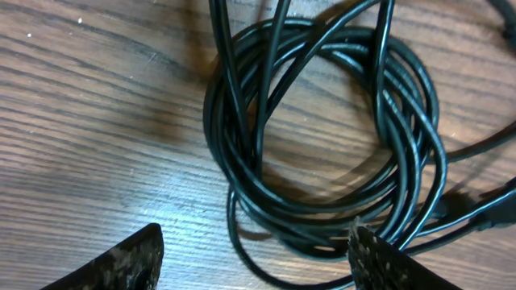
Prompt: The gripper should point straight at the coil near (x=322, y=130). How far must it move in each in-plane direction? Use millimetres.
Response: 33 millimeters right, 22 millimeters up

Prompt: Teleop check — nudging the hand 70 millimeters forward, would it still be short of the coil near (x=322, y=130)?
Response: no

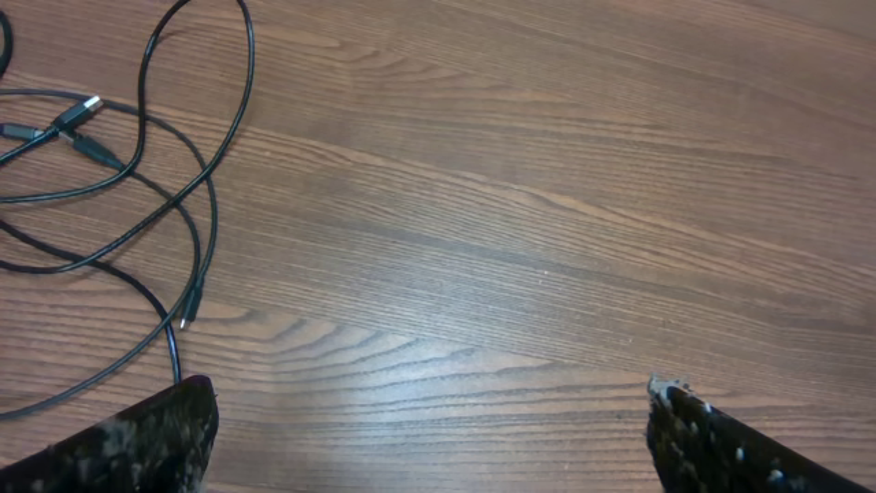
Prompt: The gripper should point straight at the silver-tipped plug near (x=86, y=104). How far must it move in each in-plane direction? Use millimetres.
Response: 290 millimeters left, 18 millimeters up

Prompt: Teleop check — nudging the hand 200 millimeters forward, would it still be short of the silver-tipped plug near (x=86, y=104)?
Response: yes

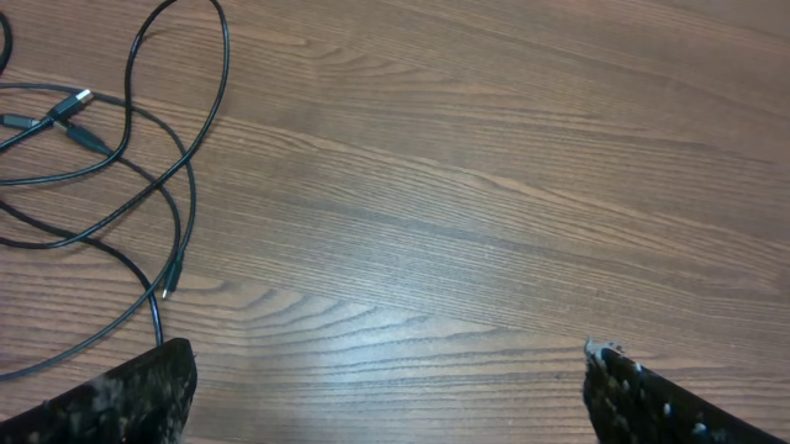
Prompt: The gripper should point straight at the small silver-tipped plug near (x=78, y=96). How far must it move in each in-plane direction? Use millimetres.
Response: 291 millimeters left, 16 millimeters up

Prompt: Teleop check — nudging the hand 100 millimeters forward, would it still be short of the small silver-tipped plug near (x=78, y=96)?
Response: yes

